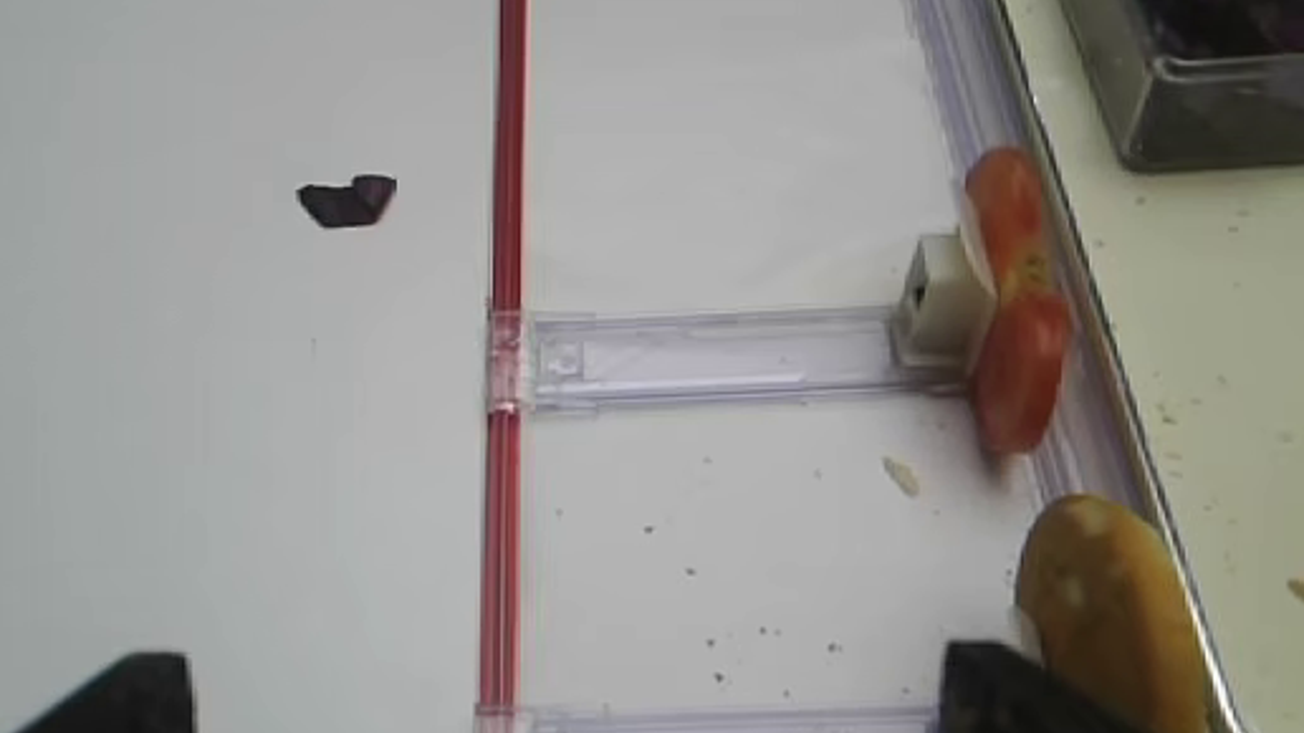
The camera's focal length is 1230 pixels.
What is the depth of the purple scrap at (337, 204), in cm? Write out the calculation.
Real size ~ 3.2 cm
Edge pixels: (304, 209), (391, 196)
Size in pixels = sqrt((391 - 304)**2 + (209 - 196)**2) = 88 px
Distance from the camera = focal length * real size / size in pixels = 1230 * 3.2 / 88 = 44.7 cm
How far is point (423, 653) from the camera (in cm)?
35.6
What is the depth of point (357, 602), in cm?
36.6
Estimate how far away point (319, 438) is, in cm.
40.0
